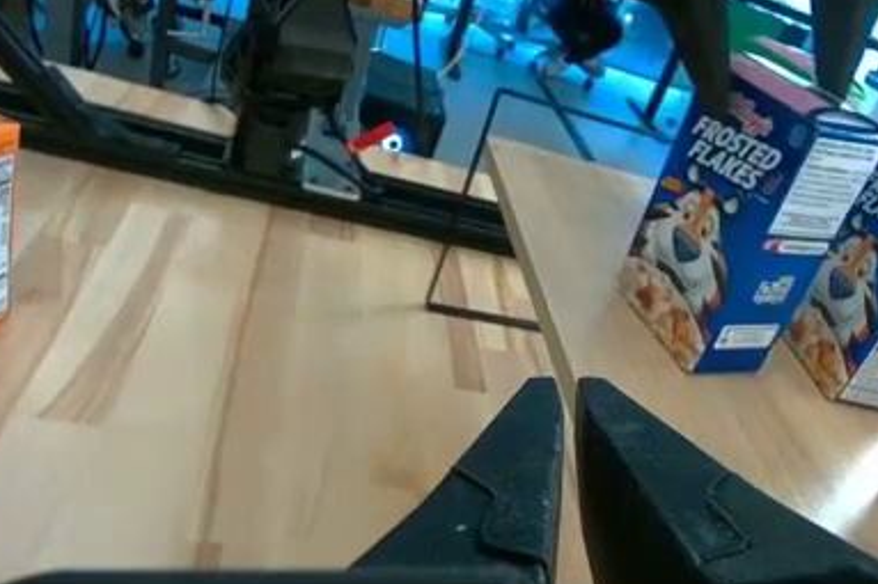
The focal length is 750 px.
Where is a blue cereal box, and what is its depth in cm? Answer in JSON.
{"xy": [773, 161], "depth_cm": 29.1}
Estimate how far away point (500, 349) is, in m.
0.568
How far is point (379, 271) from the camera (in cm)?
60.2
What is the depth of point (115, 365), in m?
0.419
